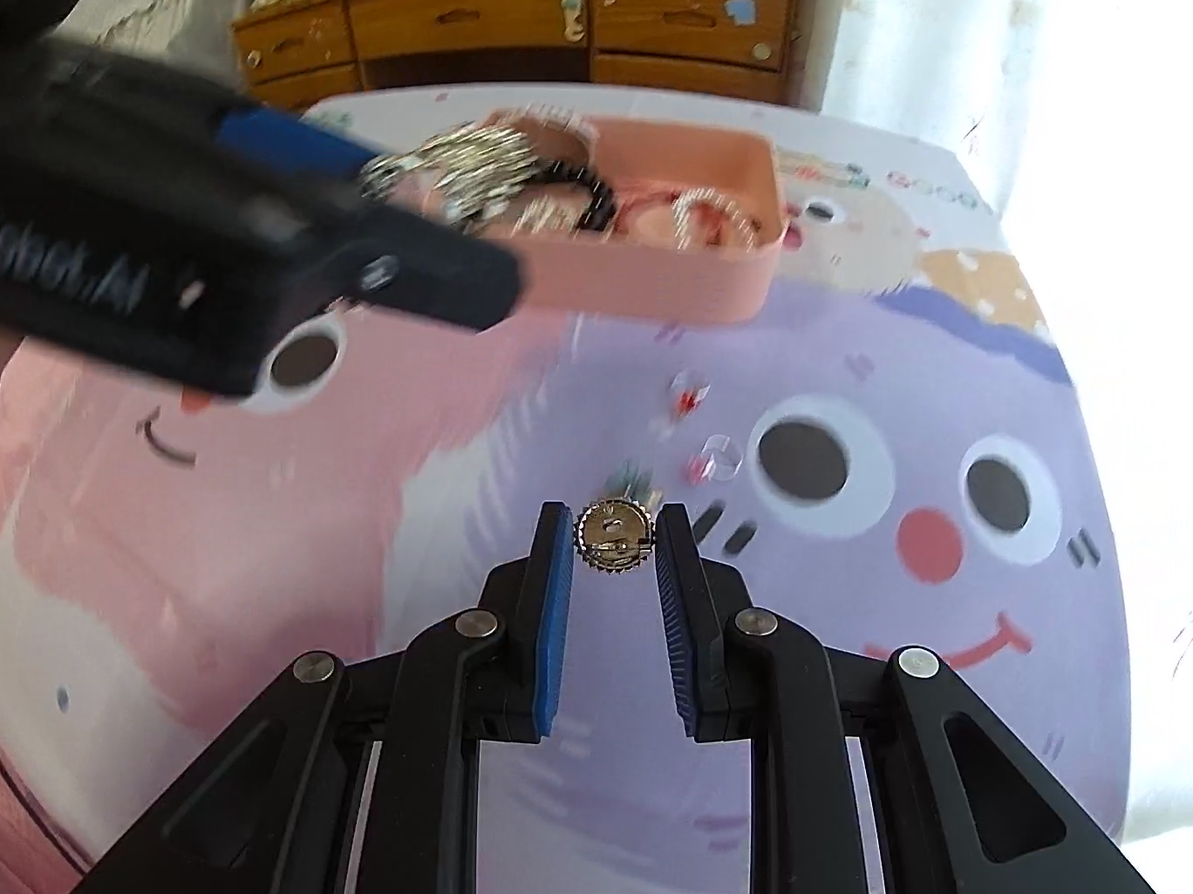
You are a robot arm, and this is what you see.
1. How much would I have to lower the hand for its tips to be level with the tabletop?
6.4 centimeters.
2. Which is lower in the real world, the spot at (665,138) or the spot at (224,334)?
The spot at (665,138).
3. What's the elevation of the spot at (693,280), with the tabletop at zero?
3.0 centimeters.
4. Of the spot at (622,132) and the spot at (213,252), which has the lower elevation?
The spot at (622,132).
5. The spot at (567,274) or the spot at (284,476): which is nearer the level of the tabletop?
The spot at (284,476).
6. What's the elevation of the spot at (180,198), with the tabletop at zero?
17.2 centimeters.
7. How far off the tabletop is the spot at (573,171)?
1.9 centimeters.
